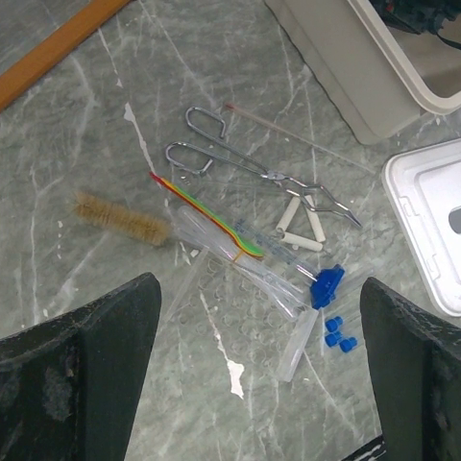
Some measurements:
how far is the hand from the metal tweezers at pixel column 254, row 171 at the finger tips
Around 33.1 centimetres
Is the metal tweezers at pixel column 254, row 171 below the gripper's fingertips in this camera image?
No
